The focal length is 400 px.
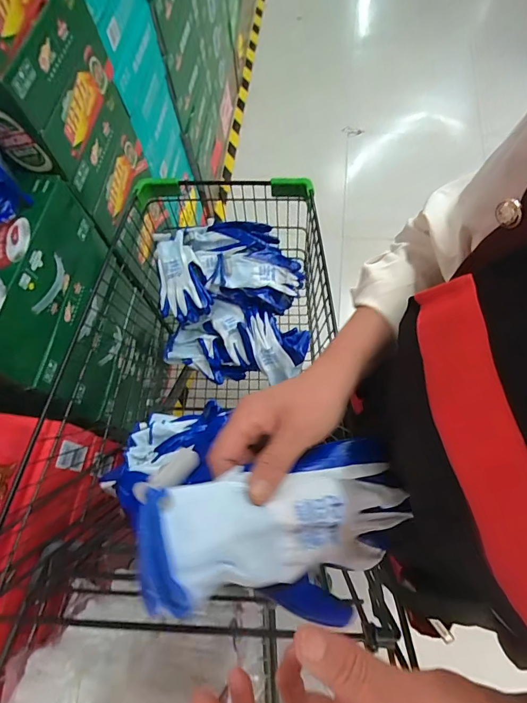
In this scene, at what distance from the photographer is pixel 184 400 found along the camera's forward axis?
0.949 metres

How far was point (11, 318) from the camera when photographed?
34.17 inches

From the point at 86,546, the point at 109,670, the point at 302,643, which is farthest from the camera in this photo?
the point at 86,546

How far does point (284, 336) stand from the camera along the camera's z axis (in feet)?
2.894

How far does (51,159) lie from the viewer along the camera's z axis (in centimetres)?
63.5

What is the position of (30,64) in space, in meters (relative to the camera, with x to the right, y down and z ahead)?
(-0.334, -0.410, 0.567)

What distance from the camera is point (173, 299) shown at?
861 millimetres

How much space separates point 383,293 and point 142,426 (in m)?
0.615

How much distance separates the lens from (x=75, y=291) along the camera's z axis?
731mm

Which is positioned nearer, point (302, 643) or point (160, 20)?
point (302, 643)

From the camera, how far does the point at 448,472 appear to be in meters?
0.426

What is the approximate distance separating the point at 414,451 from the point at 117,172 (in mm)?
793

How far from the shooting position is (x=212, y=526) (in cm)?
24.3

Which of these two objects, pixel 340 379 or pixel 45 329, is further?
pixel 45 329

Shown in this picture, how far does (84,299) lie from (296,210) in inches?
18.34

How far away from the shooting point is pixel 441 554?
15.86 inches

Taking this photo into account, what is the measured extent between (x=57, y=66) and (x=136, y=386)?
0.688m

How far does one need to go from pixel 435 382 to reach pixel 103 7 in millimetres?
905

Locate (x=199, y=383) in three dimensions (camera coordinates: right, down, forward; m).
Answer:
(-0.154, 0.077, 0.953)

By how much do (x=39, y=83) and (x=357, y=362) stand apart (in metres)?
0.641

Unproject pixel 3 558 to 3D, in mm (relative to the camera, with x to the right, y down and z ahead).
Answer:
(-324, 258, 494)

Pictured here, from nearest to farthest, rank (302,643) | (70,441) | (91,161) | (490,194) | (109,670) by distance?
(302,643), (490,194), (109,670), (70,441), (91,161)
